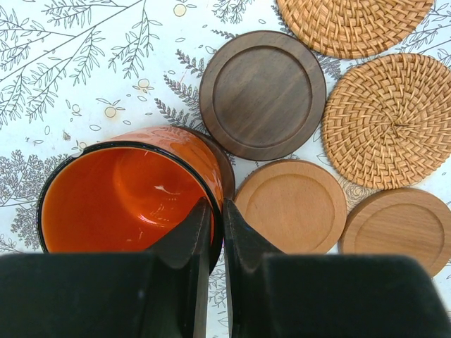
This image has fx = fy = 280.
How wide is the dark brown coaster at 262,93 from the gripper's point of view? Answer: My estimate is 3.5 inches.
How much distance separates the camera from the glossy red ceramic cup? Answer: 7.4 inches, roughly.
